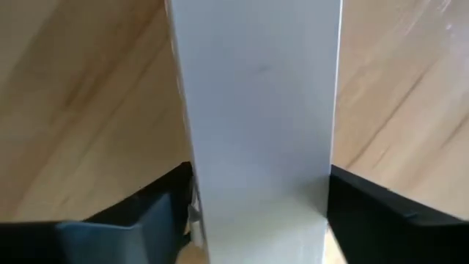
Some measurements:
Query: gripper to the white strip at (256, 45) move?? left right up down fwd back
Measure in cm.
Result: 0 cm left, 6 cm up and 2 cm back to reach the white strip.
